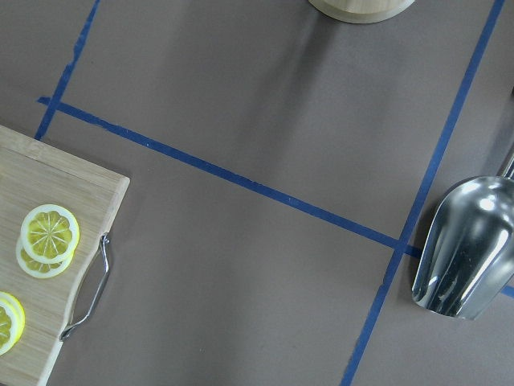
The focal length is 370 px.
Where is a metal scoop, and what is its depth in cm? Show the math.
Location: (467, 264)
Edges: (452, 316), (492, 177)
Size in the image = √((492 - 452)² + (316 - 177)²) = 145 px
True size ≈ 14.1 cm
Distance from the camera = focal length · true size / size in the image = 370 · 14.1 / 145 = 36.0 cm
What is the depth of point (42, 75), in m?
0.40
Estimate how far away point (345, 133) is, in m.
0.39
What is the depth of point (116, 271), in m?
0.39
